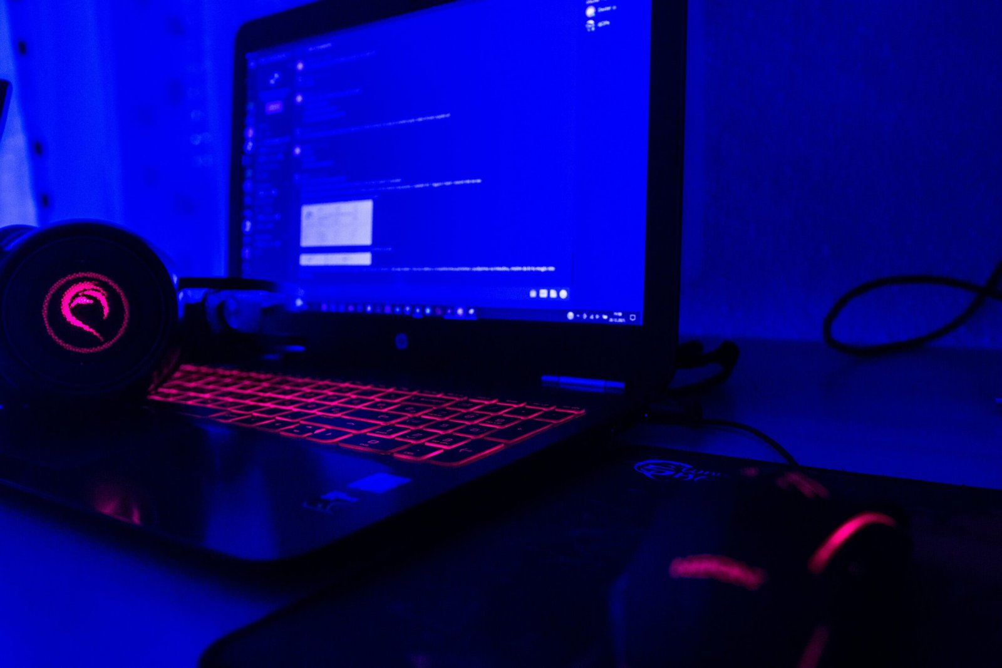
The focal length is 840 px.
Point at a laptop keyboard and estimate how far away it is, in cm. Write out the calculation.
Location: (363, 412)
Edge pixels: (155, 392), (579, 416)
Size in the image = sqrt((579 - 155)^2 + (416 - 392)^2) = 425 px
Physical size: about 23.0 cm
Depth = focal length * physical size / size in the image = 840 * 23.0 / 425 = 45.5 cm
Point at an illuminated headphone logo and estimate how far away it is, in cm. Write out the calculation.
Location: (85, 312)
Edge pixels: (42, 312), (128, 312)
Size in the image = 128 - 42 = 86 px
Physical size: about 4.7 cm
Depth = focal length * physical size / size in the image = 840 * 4.7 / 86 = 45.9 cm
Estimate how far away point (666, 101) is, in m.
0.500
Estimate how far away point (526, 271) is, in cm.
55.7
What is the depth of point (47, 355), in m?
0.451
